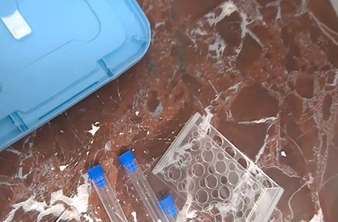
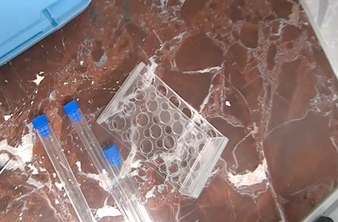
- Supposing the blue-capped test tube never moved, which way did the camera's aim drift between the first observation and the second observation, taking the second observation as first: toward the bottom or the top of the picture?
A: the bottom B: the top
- B
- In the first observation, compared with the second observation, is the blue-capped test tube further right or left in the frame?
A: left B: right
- B
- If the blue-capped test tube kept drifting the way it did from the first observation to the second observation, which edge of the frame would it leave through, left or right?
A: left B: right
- A
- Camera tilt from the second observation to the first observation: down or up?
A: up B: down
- A
